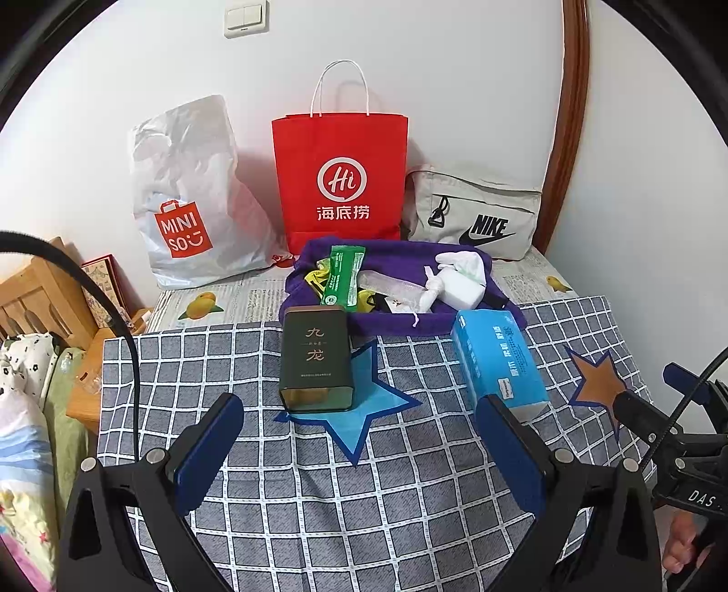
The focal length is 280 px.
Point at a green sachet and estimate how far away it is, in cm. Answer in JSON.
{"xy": [344, 276], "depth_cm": 41.9}
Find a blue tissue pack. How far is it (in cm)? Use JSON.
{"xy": [498, 360], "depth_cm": 30.7}
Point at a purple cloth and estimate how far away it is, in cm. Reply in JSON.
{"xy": [409, 264], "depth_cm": 53.0}
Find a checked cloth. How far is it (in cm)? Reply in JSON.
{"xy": [410, 492], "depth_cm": 25.0}
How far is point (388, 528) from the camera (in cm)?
22.4
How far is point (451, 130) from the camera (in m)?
0.524
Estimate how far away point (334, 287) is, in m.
0.415
